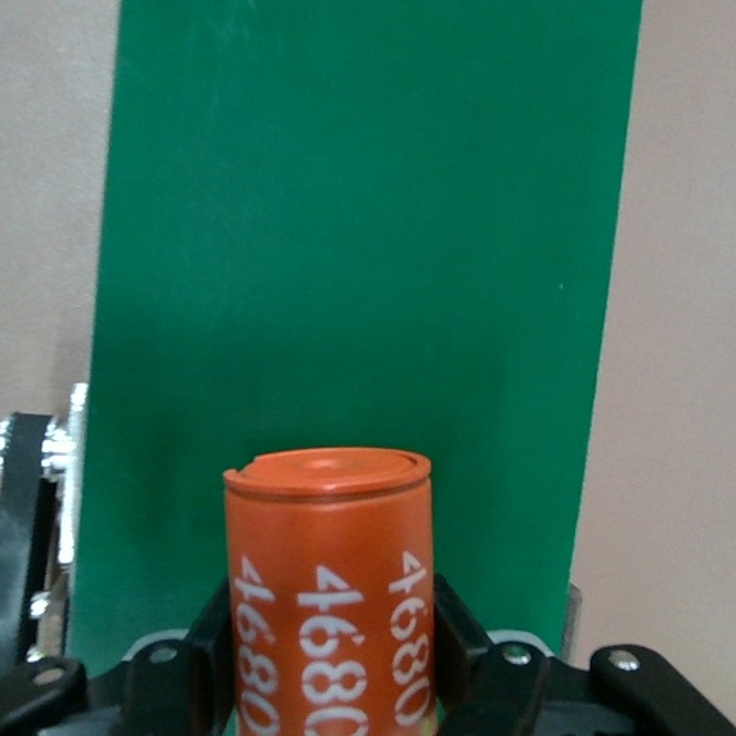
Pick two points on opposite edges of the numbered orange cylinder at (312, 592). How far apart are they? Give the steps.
Real size ~ 4.0 cm
Edges: (232, 595), (431, 590)
Apparent size = sqrt((431 - 232)**2 + (595 - 590)**2) = 199 px
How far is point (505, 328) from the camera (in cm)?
18.0
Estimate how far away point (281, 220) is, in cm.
16.2
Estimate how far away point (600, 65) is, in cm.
18.3
